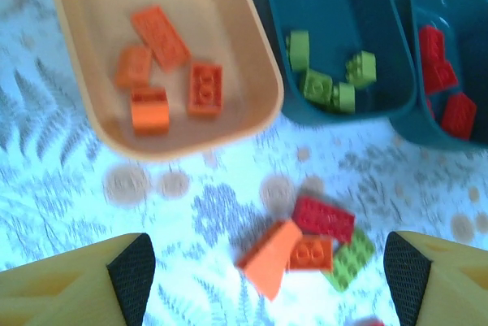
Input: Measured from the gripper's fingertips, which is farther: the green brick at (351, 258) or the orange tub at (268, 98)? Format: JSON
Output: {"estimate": "green brick"}
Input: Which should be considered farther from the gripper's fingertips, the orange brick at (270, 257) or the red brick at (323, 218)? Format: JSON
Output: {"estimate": "red brick"}
